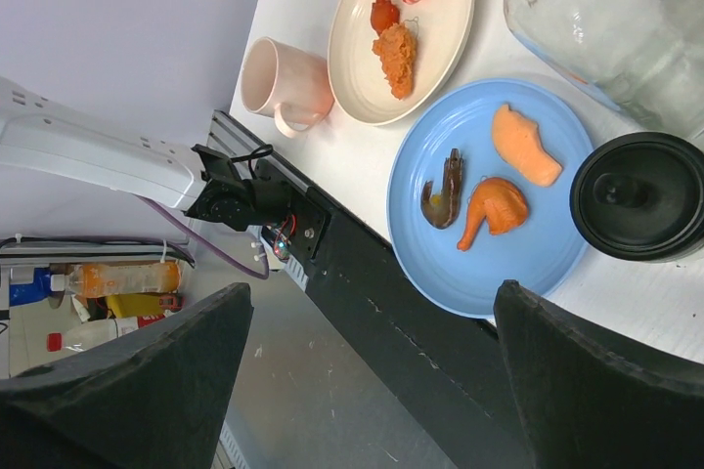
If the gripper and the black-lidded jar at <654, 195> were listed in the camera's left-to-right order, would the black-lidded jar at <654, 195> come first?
No

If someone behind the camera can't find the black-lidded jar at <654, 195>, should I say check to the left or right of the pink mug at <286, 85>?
Right

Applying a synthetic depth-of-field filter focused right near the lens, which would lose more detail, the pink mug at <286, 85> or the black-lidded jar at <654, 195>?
The pink mug

